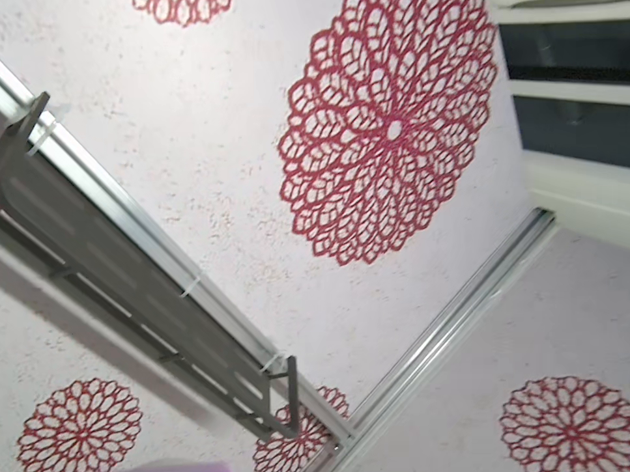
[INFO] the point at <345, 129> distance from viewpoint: 61 centimetres
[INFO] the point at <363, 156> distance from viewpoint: 65 centimetres
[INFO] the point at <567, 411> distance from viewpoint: 81 centimetres
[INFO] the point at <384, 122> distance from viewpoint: 65 centimetres
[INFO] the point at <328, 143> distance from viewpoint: 60 centimetres
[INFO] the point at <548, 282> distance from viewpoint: 93 centimetres
